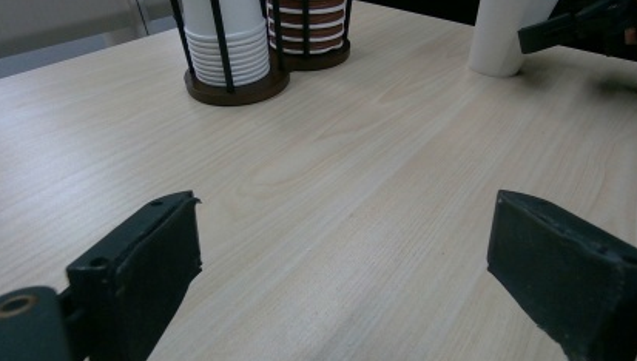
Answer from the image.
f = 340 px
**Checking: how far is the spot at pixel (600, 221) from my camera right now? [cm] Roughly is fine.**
Roughly 21 centimeters.

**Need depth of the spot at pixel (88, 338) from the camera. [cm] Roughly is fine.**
Around 6 centimeters.

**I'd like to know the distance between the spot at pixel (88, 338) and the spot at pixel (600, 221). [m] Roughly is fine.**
That's roughly 0.27 meters.

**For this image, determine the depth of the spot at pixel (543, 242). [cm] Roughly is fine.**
About 7 centimeters.

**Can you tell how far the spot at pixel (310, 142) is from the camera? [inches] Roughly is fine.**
I'd say 11 inches.

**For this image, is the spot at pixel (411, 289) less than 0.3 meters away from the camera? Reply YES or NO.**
YES

